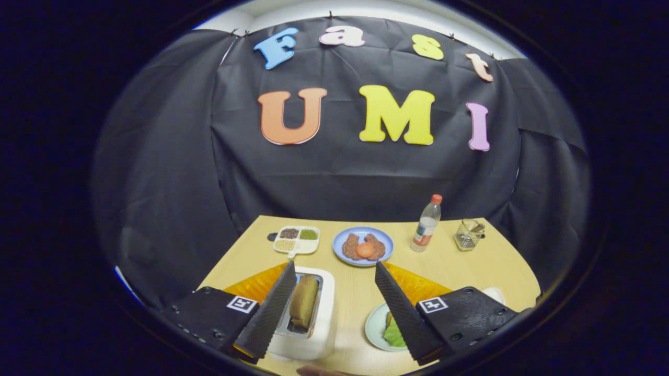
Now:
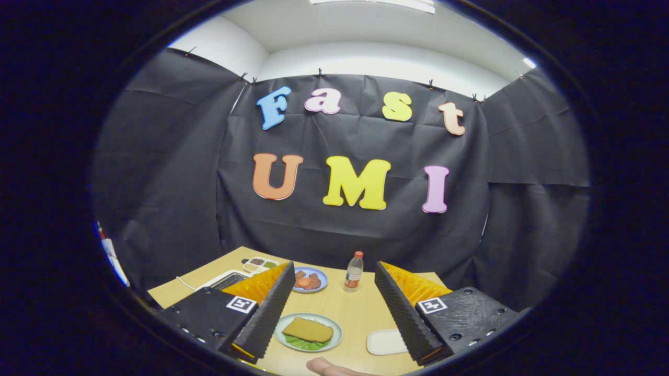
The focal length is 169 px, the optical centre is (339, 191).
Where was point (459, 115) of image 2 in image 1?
[485, 65]
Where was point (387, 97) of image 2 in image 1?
[415, 38]
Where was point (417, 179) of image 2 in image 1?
[460, 115]
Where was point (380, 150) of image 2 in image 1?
[420, 82]
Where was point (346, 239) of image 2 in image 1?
[391, 182]
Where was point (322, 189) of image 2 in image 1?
[357, 123]
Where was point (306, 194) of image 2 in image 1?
[336, 131]
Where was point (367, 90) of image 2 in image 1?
[391, 30]
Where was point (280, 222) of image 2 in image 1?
[308, 172]
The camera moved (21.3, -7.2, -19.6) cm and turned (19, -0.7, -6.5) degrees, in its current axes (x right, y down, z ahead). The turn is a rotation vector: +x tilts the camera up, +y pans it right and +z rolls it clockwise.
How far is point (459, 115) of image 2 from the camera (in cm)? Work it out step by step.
Same point in image 1: (485, 65)
Lens distortion: too large to triangulate
Depth by eye: about 80.8 cm
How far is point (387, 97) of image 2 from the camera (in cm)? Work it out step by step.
Same point in image 1: (415, 38)
Lens distortion: too large to triangulate
Depth by eye: about 88.2 cm
